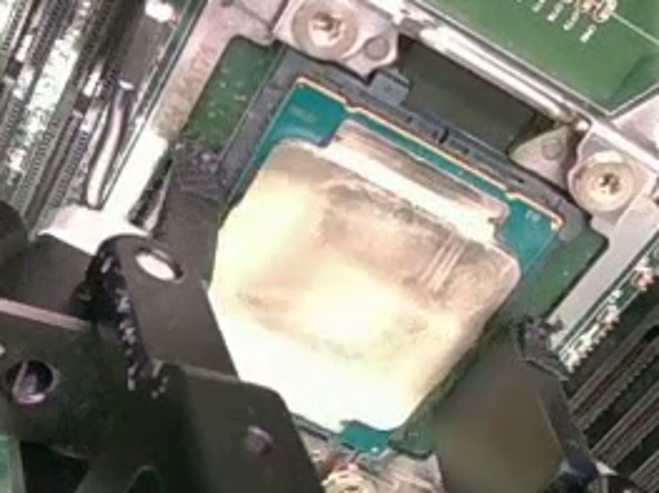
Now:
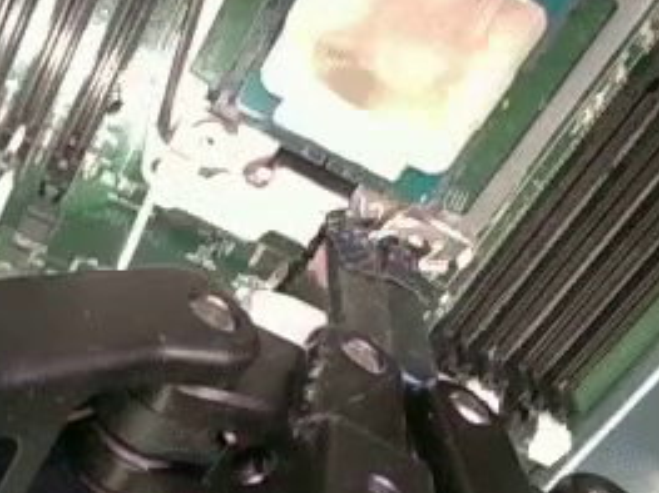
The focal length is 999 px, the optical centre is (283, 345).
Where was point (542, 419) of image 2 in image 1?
out of view
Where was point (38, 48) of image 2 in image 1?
out of view
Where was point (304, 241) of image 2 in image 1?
out of view
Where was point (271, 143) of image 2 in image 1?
hidden
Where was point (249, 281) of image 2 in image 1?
out of view
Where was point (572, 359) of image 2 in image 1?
out of view
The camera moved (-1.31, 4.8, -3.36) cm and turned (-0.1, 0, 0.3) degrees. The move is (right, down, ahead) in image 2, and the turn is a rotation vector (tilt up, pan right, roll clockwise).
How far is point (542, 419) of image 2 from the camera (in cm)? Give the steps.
Match in image 1: out of view, so can't triangulate
Estimated depth ~ 22.9 cm
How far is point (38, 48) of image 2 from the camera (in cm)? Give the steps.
Match in image 1: out of view, so can't triangulate
Estimated depth ~ 19.2 cm
